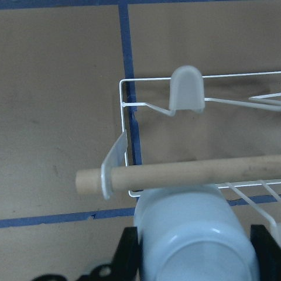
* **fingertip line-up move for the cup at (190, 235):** Left: 0.004 m / up: 0.014 m
